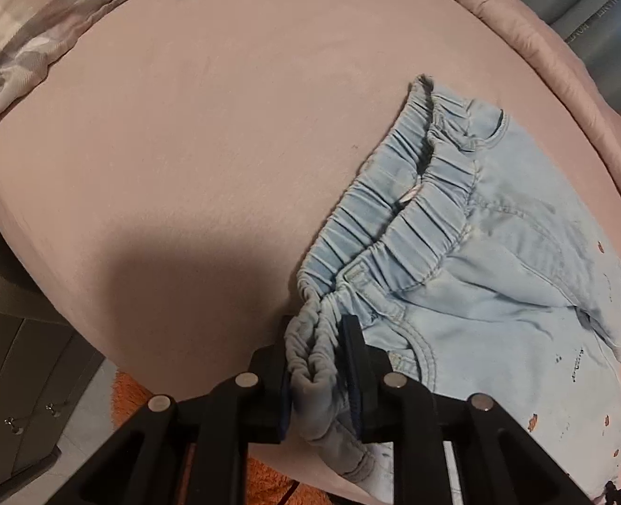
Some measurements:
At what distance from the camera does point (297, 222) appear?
About 129 millimetres.
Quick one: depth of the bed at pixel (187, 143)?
About 126 millimetres.
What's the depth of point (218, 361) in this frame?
About 105 millimetres.
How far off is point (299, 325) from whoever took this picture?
About 106 millimetres.
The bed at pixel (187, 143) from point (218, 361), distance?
About 102 millimetres.
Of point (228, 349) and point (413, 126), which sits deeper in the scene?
Point (413, 126).
